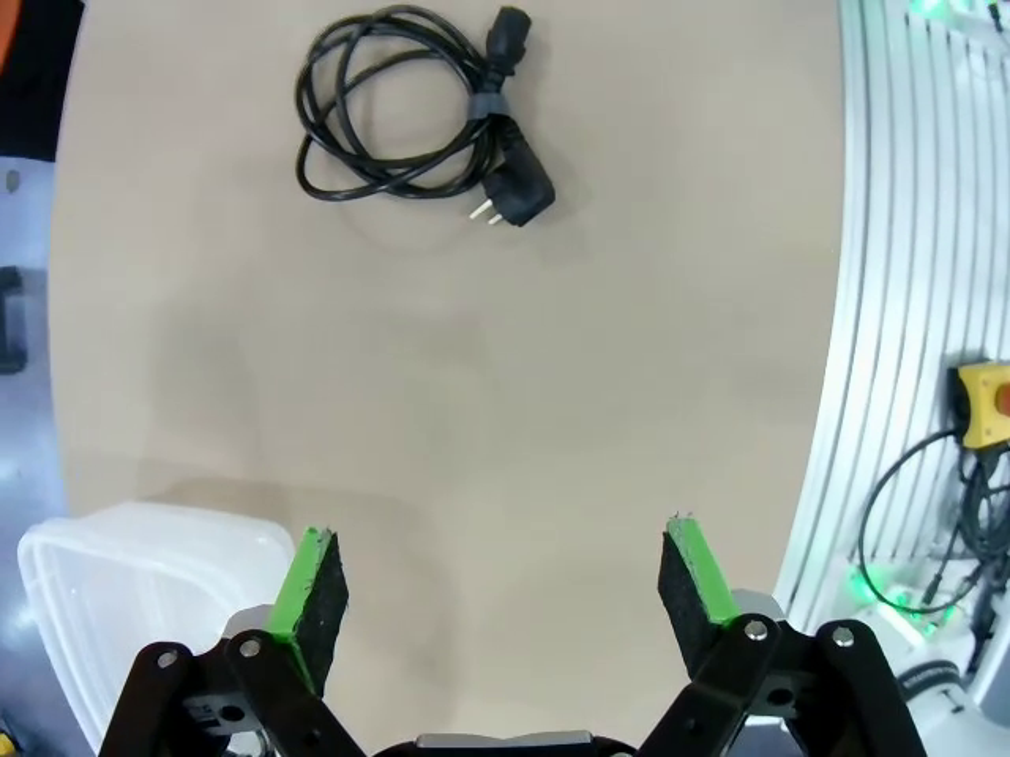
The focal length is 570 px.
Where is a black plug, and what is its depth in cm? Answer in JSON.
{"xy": [516, 188], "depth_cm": 30.2}
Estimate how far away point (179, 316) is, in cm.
36.4
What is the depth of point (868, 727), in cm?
6.4
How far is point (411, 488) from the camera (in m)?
0.375
